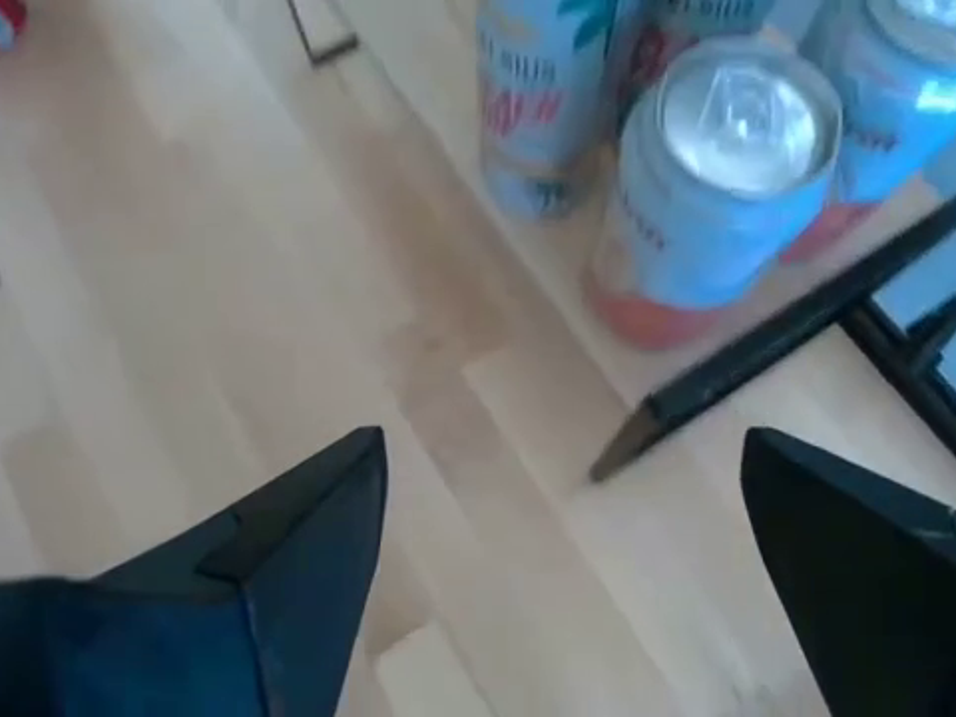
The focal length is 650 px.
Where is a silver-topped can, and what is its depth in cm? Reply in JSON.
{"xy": [731, 132], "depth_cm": 18.3}
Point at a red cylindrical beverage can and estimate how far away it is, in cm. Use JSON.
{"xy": [913, 56], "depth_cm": 20.1}
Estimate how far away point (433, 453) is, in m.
0.42
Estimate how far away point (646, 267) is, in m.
0.23
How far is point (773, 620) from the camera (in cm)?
39.0
